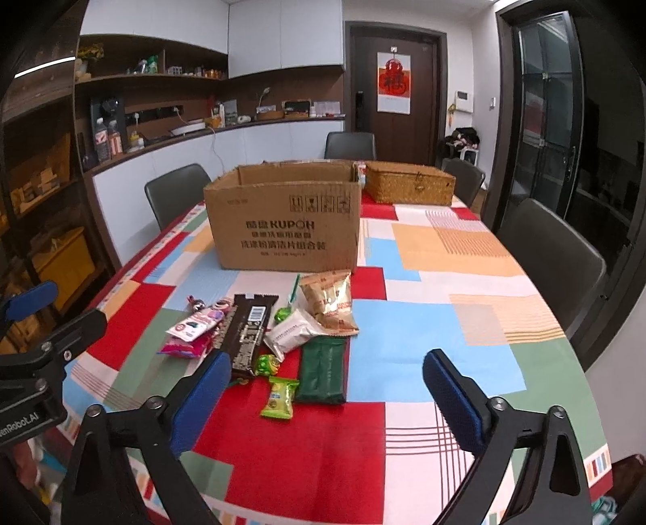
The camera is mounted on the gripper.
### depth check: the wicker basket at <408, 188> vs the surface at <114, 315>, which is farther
The wicker basket at <408, 188> is farther.

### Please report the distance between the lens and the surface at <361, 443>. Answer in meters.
I'd say 0.190 m.

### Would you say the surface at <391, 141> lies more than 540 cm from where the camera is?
No

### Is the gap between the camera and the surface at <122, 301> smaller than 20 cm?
No

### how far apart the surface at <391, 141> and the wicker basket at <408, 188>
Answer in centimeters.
Approximately 201.2 cm.

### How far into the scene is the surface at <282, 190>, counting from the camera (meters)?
0.316 m.

